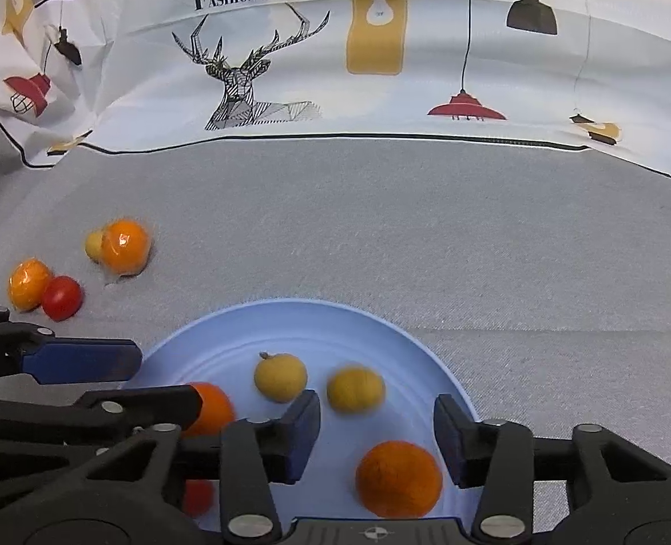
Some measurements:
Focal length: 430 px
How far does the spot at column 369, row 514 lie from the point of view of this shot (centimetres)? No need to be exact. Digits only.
18
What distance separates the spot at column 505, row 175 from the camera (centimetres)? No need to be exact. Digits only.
34
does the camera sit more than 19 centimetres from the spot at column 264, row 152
Yes
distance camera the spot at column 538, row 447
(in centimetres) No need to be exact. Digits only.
8
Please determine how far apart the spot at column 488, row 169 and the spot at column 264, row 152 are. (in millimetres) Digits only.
200
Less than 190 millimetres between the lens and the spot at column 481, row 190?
No
